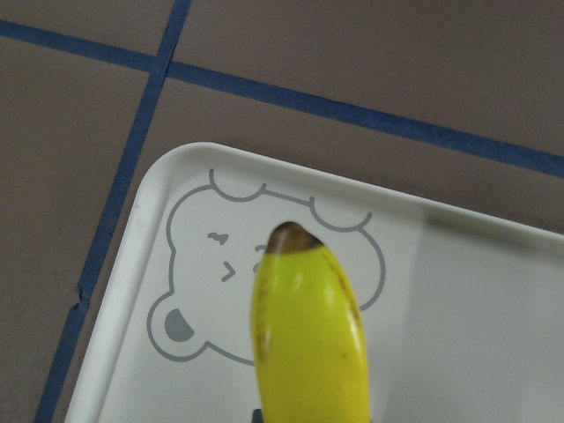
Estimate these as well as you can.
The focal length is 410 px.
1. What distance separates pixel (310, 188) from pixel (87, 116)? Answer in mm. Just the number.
135
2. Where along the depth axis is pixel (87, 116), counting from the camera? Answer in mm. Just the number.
233
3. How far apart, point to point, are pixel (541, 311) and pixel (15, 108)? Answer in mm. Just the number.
299
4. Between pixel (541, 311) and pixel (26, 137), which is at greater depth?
pixel (26, 137)
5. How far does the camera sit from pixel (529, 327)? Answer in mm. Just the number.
183
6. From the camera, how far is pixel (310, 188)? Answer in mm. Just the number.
204
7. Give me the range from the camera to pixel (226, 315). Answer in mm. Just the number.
205
